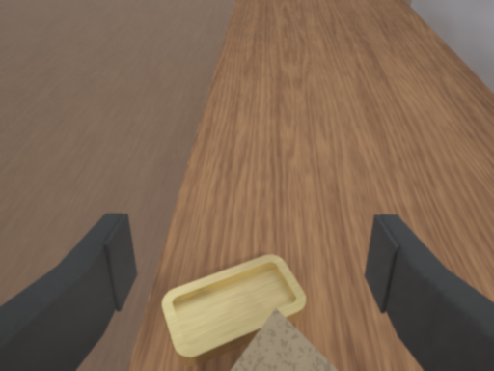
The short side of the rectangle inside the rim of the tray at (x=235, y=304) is 49 mm.
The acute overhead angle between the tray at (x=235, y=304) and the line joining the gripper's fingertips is 25°.
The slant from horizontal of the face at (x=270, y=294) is 0°.
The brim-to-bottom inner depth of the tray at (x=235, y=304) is 10 mm.
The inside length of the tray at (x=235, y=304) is 106 mm.
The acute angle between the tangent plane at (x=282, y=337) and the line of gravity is 62°.
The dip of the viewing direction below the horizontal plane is 42°.
